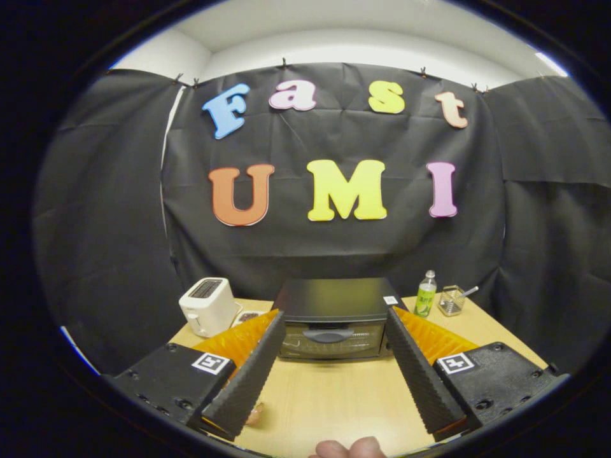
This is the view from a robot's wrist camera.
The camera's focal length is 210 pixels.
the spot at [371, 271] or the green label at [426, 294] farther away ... the spot at [371, 271]
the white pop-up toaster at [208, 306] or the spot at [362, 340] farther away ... the white pop-up toaster at [208, 306]
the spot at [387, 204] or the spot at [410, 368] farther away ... the spot at [387, 204]
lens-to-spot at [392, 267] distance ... 874 mm
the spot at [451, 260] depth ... 832 mm
